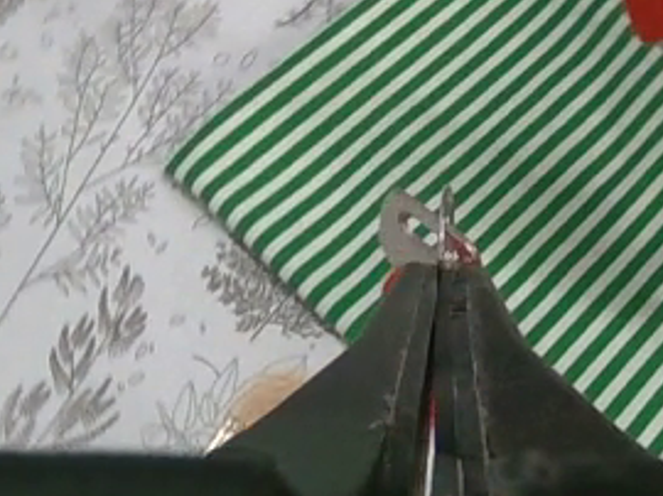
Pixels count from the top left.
Estimate depth: pixel column 394, row 35.
A. 95 millimetres B. 194 millimetres C. 46 millimetres D. 398 millimetres
=> D.
Pixel column 155, row 376 to pixel column 558, row 136, how far?
A. 55 millimetres B. 81 millimetres C. 121 millimetres D. 180 millimetres
=> D.
Is pixel column 155, row 376 more than 170 millimetres from where the picture was taken?
A. No B. Yes
=> B.
Range to pixel column 349, row 79?
A. 637 millimetres B. 391 millimetres C. 1694 millimetres D. 1039 millimetres
=> B.
What's the distance from my viewpoint to pixel column 426, row 60?
A. 2577 millimetres B. 395 millimetres C. 738 millimetres D. 1379 millimetres
=> B.
Along the viewing direction, how far away is pixel column 94, row 430?
A. 344 millimetres B. 214 millimetres
=> A.
Give me the depth of pixel column 558, row 136.
A. 209 millimetres B. 380 millimetres
=> B.
